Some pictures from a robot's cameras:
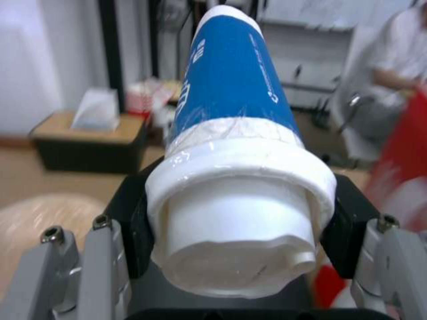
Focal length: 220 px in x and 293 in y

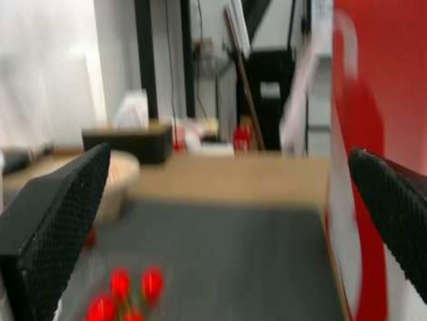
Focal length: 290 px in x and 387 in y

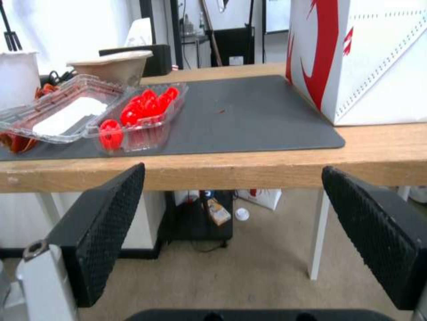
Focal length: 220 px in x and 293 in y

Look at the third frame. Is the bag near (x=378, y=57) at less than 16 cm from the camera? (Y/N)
N
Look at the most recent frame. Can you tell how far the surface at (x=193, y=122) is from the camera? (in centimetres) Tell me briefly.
Roughly 33.6 cm from the viewpoint.
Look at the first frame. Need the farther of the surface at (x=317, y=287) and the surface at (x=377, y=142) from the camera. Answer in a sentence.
The farther one is the surface at (x=377, y=142).
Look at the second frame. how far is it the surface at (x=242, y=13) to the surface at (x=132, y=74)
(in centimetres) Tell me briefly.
Estimated: 51.5 cm.
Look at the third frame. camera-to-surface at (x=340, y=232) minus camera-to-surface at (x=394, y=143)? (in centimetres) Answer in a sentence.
It's 100.9 cm farther away.
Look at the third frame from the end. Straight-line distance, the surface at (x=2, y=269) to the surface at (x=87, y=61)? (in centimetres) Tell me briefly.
Around 45.8 cm, point to point.
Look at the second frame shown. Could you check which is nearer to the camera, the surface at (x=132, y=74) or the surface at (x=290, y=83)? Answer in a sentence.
It's the surface at (x=132, y=74).
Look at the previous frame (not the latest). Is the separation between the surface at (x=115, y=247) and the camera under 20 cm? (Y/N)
N
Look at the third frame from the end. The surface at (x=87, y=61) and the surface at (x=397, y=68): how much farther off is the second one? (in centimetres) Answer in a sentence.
It's 67.0 cm deeper.
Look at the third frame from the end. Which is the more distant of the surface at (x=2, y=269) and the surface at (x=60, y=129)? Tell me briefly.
The surface at (x=60, y=129), by depth.
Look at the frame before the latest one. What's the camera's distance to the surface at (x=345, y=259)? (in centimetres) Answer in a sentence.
The camera is 33.7 cm from the surface at (x=345, y=259).
